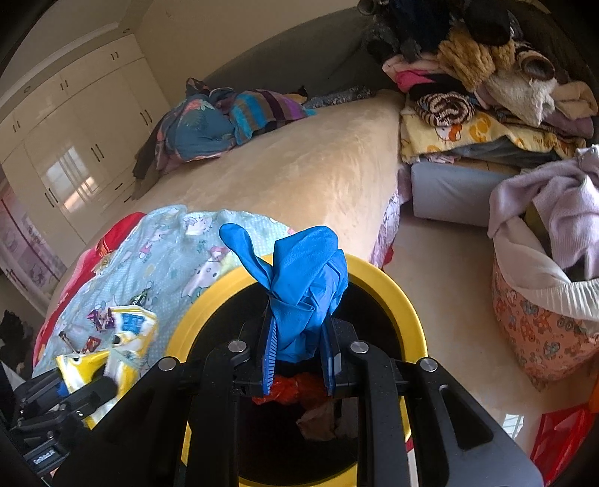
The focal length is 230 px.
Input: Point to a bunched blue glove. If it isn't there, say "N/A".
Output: 303,285
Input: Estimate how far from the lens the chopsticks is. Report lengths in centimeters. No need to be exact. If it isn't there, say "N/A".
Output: N/A
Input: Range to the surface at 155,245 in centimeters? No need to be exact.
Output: 46
